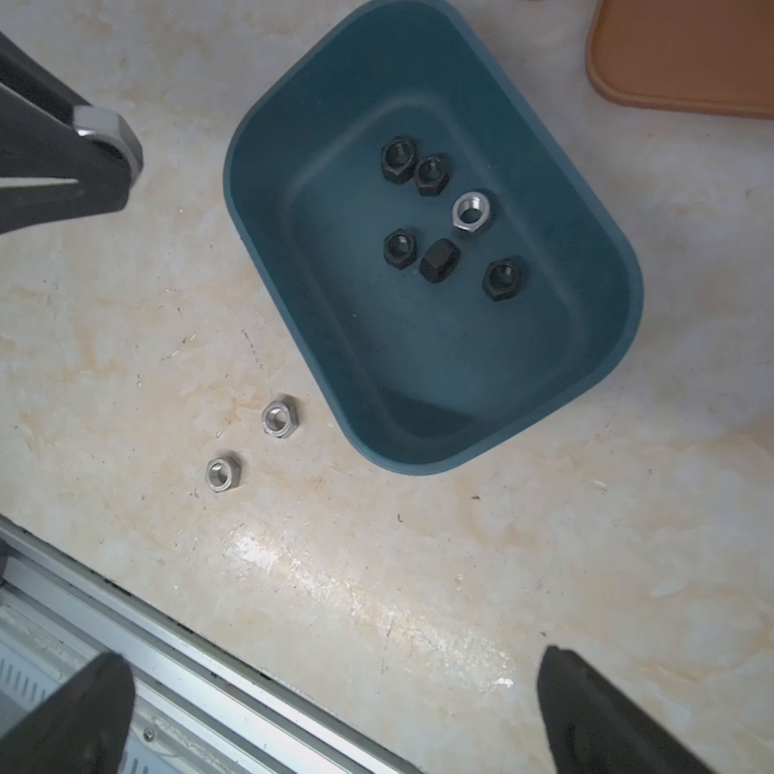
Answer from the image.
Is the straight-line distance from the robot's fingertips to the silver nut located at (472, 208) more than 35 cm?
no
Could you work out how the silver nut located at (472, 208) must move to reach the black nut located at (399, 157), in terms of the camera's left/right, up/down and forward/back?
left 4.6 cm, up 4.0 cm and forward 1.6 cm
